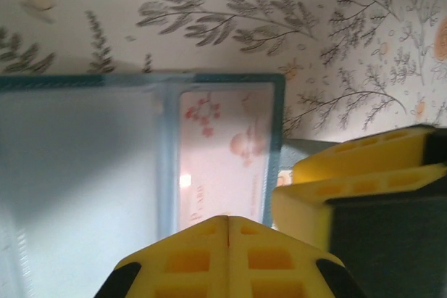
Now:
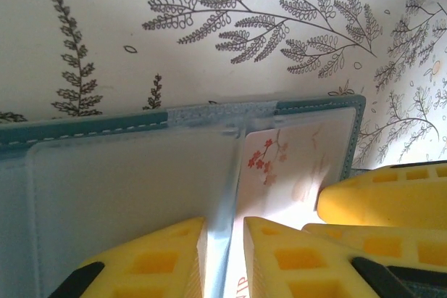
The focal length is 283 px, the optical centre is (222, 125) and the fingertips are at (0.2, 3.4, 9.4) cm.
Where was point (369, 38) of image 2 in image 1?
[308, 26]
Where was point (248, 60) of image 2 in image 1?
[209, 44]
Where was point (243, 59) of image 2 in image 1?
[205, 43]
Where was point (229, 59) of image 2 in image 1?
[195, 43]
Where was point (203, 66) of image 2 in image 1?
[177, 48]
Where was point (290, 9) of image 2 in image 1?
[235, 9]
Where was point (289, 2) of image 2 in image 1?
[234, 4]
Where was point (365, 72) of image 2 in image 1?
[309, 52]
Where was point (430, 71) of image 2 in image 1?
[378, 51]
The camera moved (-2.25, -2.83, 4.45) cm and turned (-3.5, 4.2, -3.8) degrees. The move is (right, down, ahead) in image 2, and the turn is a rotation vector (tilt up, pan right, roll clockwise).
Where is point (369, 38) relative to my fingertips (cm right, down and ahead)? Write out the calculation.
Match in image 1: (308, 26)
Lens distortion: small
With the camera's turn undone = (308, 26) rotated by (3.5, -4.2, 3.8) degrees = (294, 14)
Parallax in x = 294 − 369 = -75 px
Pixels from centre = 294 − 222 = 72 px
Depth = (focal length × move right − pixels from centre × move ahead) ÷ parallax = (283 × (-2.25) − 72 × 4.45) ÷ (-75) = (-636.75 − 320.4) ÷ (-75) = -957.15 ÷ (-75) = 12.8 cm
Right of the camera = (x − centre x) × depth ÷ focal length = (369 − 222) × 12.8 ÷ 283 = 6.6 cm
Down from the camera = (y − centre y) × depth ÷ focal length = (38 − 125) × 12.8 ÷ 283 = -3.9 cm
Offset = (right, down, depth) − fingertips = (6.6, -3.9, 12.8) − (0.2, 3.4, 9.4) = (6.4, -7.3, 3.4) cm
Is that point where the fingertips would close? no
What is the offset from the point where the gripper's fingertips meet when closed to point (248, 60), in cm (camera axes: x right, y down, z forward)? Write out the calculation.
Match in image 1: (209, 44)
Lens distortion: small
With the camera's turn undone = (209, 44) rotated by (3.5, -4.2, 3.8) degrees = (194, 23)
Parallax in x = 194 − 248 = -54 px
Pixels from centre = 194 − 222 = -28 px
Depth = (focal length × move right − pixels from centre × move ahead) ÷ parallax = (283 × (-2.25) − (-28) × 4.45) ÷ (-54) = (-636.75 − (-124.6)) ÷ (-54) = -512.15 ÷ (-54) = 9.5 cm
Right of the camera = (x − centre x) × depth ÷ focal length = (248 − 222) × 9.5 ÷ 283 = 0.9 cm
Down from the camera = (y − centre y) × depth ÷ focal length = (60 − 125) × 9.5 ÷ 283 = -2.2 cm
Offset = (right, down, depth) − fingertips = (0.9, -2.2, 9.5) − (0.2, 3.4, 9.4) = (0.7, -5.6, 0.1) cm
Is that point where the fingertips would close? no
